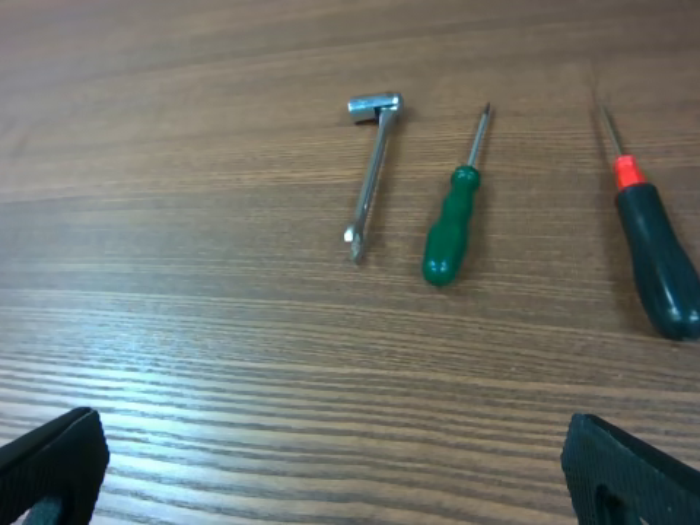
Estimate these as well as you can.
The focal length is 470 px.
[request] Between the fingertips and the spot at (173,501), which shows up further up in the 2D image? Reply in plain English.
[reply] In the 2D image, the fingertips appear further up.
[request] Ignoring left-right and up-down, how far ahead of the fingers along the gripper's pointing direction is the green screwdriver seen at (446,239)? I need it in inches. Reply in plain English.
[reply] The gripper's remaining advance to be level with the green screwdriver seen at (446,239) is 5.4 in.
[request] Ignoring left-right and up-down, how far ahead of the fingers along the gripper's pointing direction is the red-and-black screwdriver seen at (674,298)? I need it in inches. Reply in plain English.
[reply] The gripper's remaining advance to be level with the red-and-black screwdriver seen at (674,298) is 3.5 in.
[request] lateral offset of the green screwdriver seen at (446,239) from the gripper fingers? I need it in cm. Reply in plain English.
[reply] The off-center distance of the green screwdriver seen at (446,239) from the gripper centerline is 5.3 cm right.
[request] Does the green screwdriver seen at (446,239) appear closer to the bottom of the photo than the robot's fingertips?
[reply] No.
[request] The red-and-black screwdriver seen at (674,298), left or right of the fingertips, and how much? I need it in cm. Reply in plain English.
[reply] To line the gripper up with the red-and-black screwdriver seen at (674,298), it needs to move 13.3 cm right.
